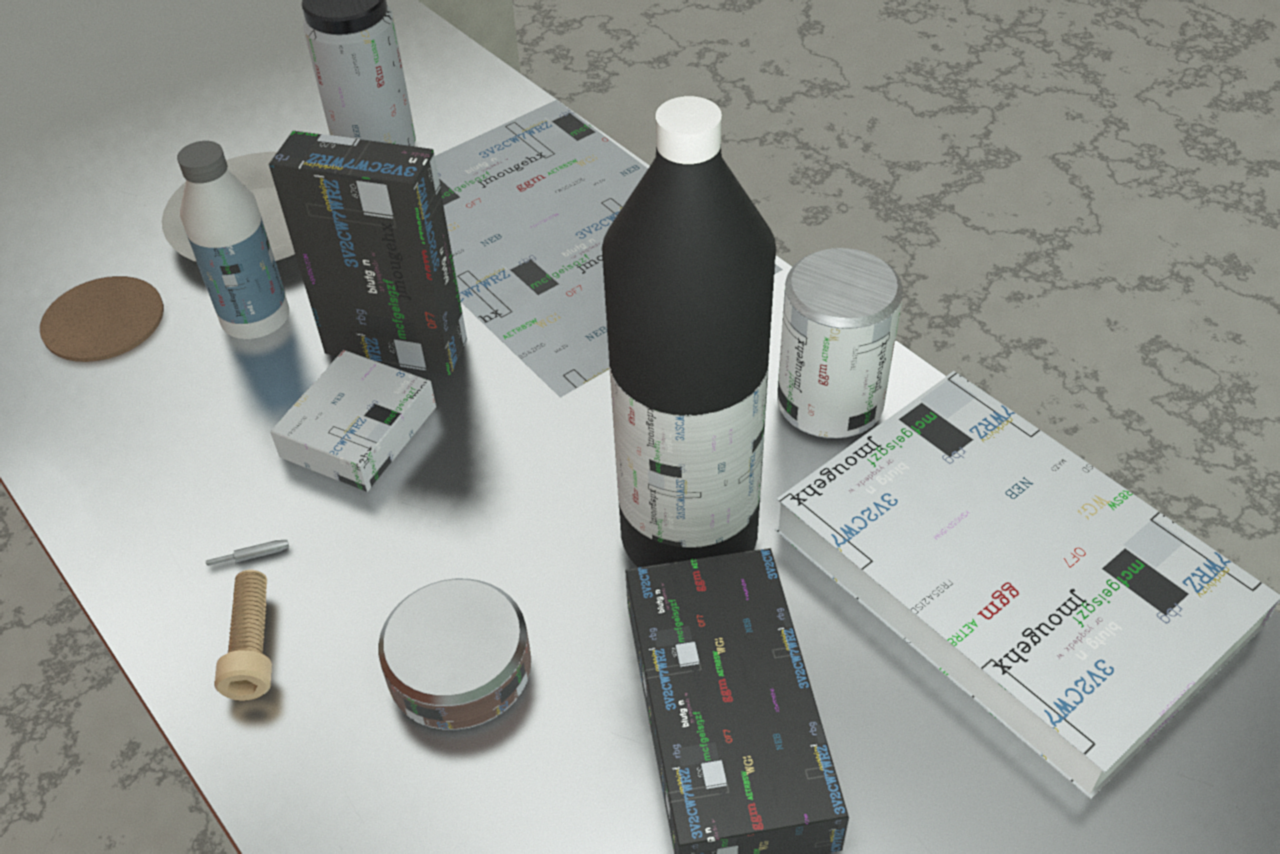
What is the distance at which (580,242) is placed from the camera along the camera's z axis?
1016 mm

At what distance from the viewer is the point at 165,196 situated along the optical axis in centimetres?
107.1

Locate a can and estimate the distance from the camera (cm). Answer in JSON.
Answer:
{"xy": [837, 341], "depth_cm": 80.0}

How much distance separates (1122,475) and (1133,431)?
0.330 ft

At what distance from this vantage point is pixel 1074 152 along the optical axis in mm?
2605

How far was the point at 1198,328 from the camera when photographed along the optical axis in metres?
2.259

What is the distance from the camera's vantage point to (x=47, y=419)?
0.905 metres

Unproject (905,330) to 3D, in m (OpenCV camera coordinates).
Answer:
(0.467, -0.170, 2.277)

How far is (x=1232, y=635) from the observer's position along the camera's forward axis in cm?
72.4

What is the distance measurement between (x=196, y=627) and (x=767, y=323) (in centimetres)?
39.6

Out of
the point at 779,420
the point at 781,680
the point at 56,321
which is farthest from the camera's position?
the point at 56,321

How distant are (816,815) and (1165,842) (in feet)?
0.623

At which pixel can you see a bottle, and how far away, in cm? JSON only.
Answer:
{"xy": [688, 347], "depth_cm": 64.2}

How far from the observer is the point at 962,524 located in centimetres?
78.1

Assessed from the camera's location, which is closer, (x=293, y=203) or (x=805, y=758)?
(x=805, y=758)

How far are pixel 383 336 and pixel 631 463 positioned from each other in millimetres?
263

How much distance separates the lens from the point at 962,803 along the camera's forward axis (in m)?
0.695

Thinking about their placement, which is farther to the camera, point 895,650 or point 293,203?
point 293,203

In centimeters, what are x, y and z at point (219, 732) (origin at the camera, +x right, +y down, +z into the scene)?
(-23.9, 17.4, 73.7)
